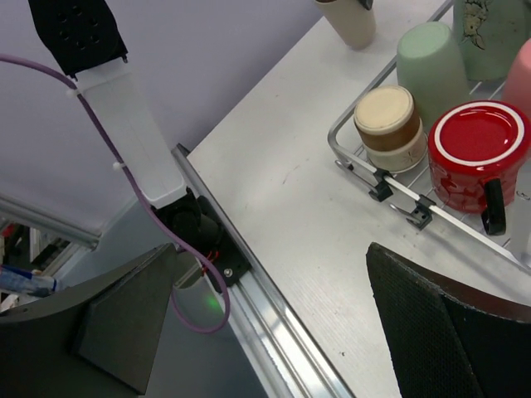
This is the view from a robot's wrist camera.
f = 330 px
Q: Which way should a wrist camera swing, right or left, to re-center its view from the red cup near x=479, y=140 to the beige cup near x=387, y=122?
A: Left
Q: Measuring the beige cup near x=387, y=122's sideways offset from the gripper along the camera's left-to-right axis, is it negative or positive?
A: Positive
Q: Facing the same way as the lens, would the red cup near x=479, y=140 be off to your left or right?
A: Right
